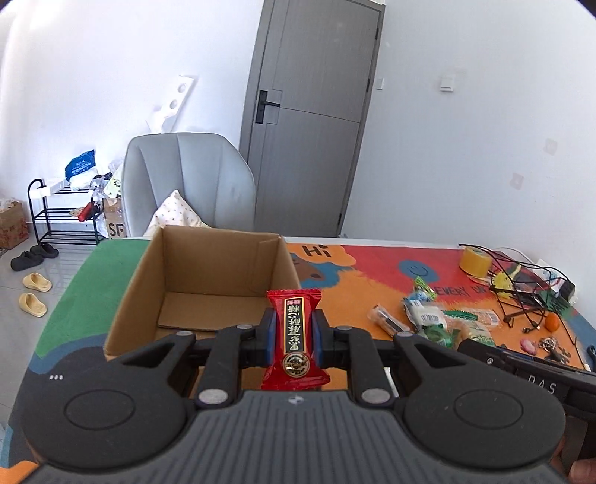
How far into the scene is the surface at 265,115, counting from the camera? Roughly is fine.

170 cm.

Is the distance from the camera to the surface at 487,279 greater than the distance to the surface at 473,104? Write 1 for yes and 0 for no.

0

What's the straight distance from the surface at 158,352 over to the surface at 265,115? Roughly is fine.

188 cm.

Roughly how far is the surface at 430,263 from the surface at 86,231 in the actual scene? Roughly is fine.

215 cm.

